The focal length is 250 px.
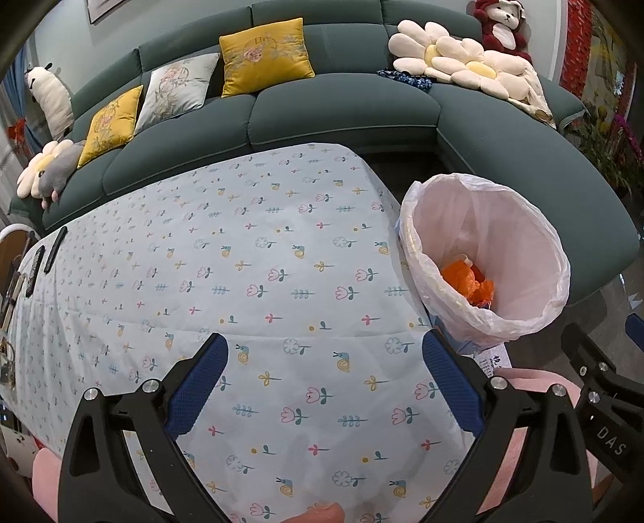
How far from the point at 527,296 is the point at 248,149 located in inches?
33.84

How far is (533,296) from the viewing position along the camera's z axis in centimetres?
26.3

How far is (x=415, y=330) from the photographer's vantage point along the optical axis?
0.719 ft

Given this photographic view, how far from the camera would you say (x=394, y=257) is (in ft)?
0.88

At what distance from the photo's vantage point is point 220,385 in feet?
0.67

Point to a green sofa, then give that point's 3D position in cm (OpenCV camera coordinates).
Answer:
(342,117), at (6.5, -47.4, 71.6)

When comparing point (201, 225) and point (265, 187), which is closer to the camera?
point (201, 225)

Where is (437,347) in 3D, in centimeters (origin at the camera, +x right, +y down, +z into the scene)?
(5.0, 3.7, 9.5)

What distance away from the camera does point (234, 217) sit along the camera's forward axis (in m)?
0.34

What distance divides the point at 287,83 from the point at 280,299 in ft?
3.28

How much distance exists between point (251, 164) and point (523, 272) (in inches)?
19.94

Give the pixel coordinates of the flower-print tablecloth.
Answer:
(241, 281)

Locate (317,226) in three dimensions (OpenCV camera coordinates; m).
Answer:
(-0.007, -0.044, 0.311)

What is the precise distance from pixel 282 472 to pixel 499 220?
1.457 feet

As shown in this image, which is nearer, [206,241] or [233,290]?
[233,290]

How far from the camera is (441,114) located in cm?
70.8

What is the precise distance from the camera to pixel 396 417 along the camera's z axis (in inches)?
6.96

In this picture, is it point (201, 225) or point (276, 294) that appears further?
point (201, 225)

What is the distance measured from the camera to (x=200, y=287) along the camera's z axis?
27.1 centimetres
